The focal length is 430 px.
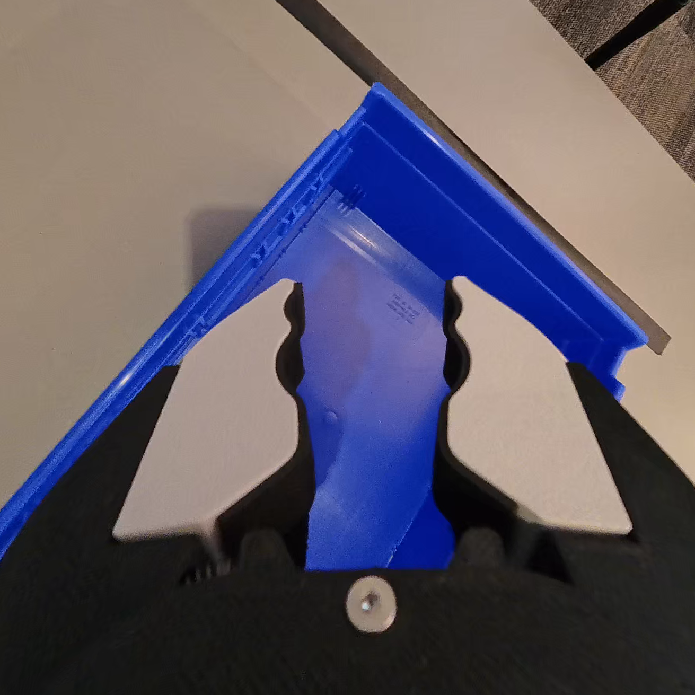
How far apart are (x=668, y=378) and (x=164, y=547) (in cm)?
45.3

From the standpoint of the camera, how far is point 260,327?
0.352ft

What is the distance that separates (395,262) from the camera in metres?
0.30

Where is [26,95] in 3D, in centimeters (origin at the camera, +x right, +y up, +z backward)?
(-18.4, 14.8, -24.7)

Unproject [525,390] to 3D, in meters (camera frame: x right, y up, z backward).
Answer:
(0.037, -0.008, -0.085)

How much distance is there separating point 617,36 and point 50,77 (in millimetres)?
827

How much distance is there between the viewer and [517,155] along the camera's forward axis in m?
0.34

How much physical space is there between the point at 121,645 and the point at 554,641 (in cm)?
4.8

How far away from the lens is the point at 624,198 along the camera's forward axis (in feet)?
1.20

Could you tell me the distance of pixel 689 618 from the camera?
0.05 meters

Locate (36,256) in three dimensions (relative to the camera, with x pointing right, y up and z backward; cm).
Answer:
(-17.4, 5.4, -25.1)

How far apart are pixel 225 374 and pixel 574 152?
15.34 inches

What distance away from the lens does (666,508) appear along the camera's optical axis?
6.4cm

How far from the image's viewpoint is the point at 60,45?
9.85 inches

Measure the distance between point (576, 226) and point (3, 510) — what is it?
0.41 metres

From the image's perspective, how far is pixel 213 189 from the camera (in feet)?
0.90

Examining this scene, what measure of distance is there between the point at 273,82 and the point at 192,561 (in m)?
0.31

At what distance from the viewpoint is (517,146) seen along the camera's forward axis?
33.6 centimetres
